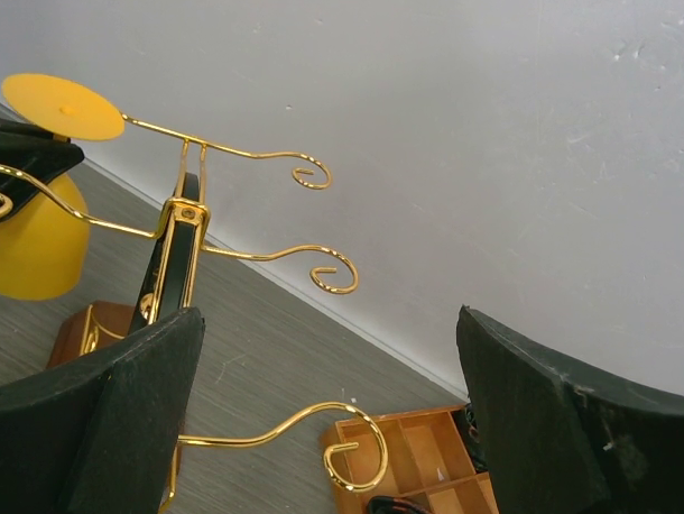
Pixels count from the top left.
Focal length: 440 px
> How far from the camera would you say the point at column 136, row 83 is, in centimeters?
56.6 centimeters
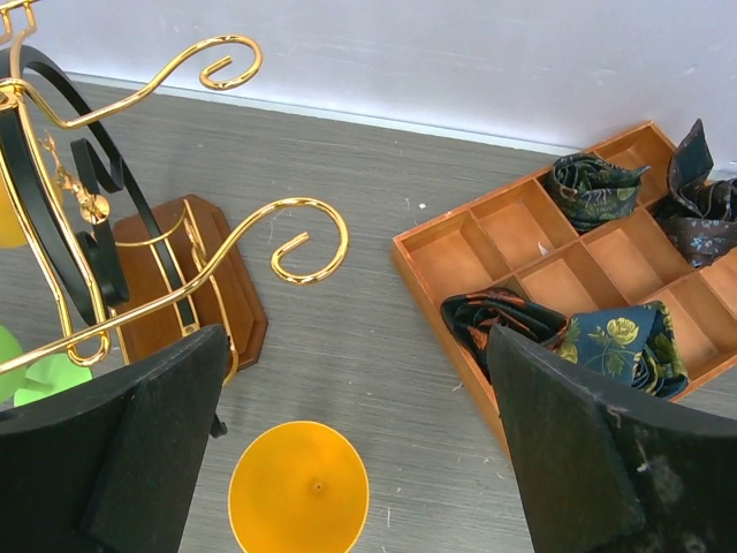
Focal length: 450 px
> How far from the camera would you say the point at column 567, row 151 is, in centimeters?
56.7 centimeters
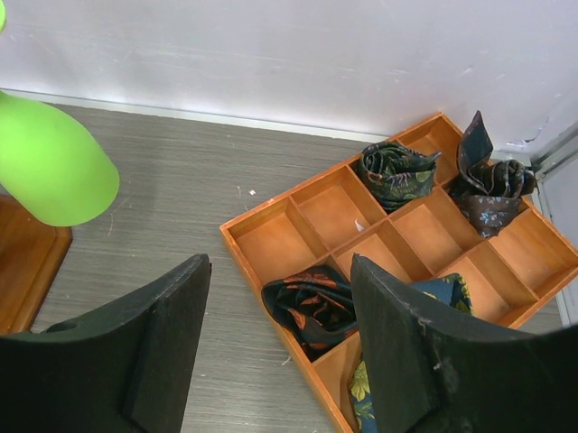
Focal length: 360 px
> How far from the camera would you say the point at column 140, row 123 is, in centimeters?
49.8 centimeters
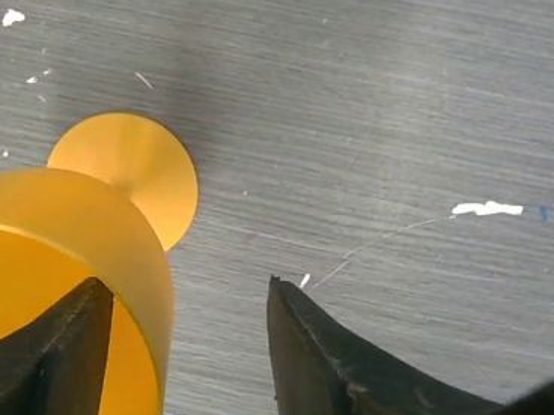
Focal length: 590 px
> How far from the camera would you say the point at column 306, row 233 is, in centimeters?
29.2 centimeters
